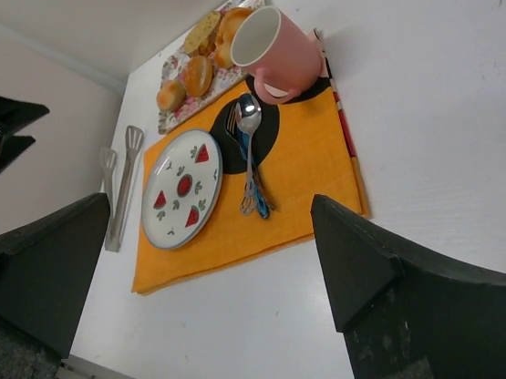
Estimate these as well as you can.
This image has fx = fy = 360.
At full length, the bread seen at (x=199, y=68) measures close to 7.6 cm.
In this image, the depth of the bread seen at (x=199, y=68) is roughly 63.9 cm.
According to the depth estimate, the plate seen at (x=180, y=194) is 59.4 cm from the camera.
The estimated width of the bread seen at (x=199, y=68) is 5.2 cm.
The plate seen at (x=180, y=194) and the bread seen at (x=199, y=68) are 22.6 cm apart.
